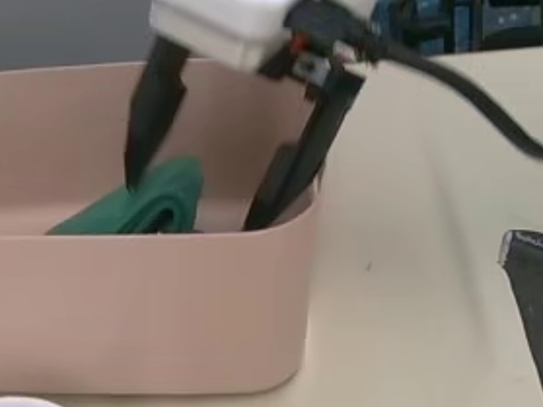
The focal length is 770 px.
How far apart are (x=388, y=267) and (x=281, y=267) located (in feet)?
0.397

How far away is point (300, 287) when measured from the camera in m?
0.323

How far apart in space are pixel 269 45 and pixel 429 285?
195 mm

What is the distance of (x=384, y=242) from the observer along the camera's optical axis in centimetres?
42.8

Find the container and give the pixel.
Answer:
(117, 302)

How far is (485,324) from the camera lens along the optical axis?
369 millimetres

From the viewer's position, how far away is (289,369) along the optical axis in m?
0.342

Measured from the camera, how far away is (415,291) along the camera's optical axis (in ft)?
1.292

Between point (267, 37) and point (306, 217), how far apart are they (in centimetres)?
8.4

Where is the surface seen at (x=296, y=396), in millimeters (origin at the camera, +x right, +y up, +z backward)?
(10, -84, -344)

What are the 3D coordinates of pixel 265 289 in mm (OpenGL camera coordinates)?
(-3, -33, -305)

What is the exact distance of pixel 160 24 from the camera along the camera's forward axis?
0.252 meters

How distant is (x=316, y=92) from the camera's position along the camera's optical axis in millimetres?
271

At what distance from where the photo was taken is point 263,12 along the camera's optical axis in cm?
23.0
